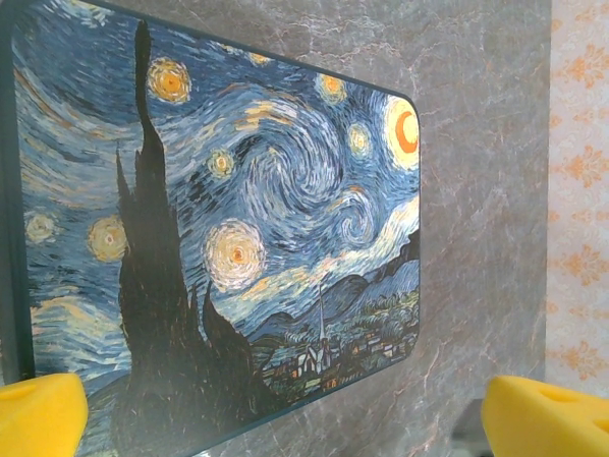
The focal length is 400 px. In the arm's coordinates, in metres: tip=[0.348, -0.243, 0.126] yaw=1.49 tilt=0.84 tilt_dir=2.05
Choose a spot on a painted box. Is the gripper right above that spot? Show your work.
Painted box: at (263, 204)
Where the gripper would land: (196, 356)
Gap right in the image ≈ 0.026 m
Gap up in the image ≈ 0.046 m
Image right, in the arm's axes = (cos(yaw), sin(yaw)) = (cos(1.49), sin(1.49)) = (0.081, 0.997)
Image up, in the arm's axes = (-sin(yaw), cos(yaw)) = (-0.997, 0.081)
Move = gap right × image right + gap up × image up = 0.026 × (0.081, 0.997) + 0.046 × (-0.997, 0.081) = (-0.044, 0.030) m
New position = tip + move = (0.348, -0.243) + (-0.044, 0.030) = (0.304, -0.213) m
Distance to move = √((-0.044)² + 0.030²) = 0.053 m
Lined up (within 0.02 m)? 0.053 ≥ 0.02, so no
